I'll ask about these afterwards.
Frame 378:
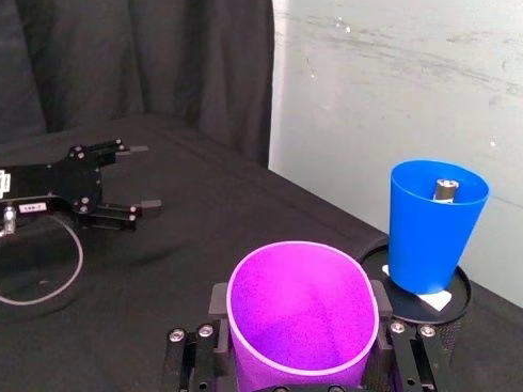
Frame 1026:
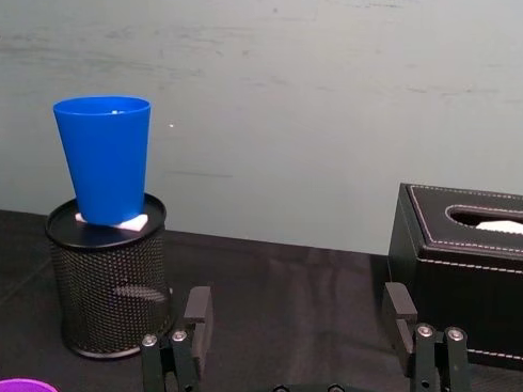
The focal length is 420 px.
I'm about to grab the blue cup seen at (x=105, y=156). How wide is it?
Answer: approximately 2.0 in
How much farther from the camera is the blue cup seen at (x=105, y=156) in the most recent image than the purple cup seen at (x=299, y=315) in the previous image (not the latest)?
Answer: 3.9 in
